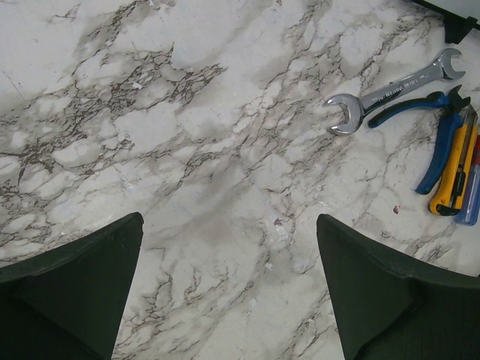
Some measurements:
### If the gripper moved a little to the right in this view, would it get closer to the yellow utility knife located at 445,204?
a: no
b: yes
b

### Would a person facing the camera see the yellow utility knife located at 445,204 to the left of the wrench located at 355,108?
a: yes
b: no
a

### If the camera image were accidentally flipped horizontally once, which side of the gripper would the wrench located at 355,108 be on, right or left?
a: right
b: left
b

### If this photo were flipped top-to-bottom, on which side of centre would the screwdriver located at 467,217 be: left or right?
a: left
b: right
b

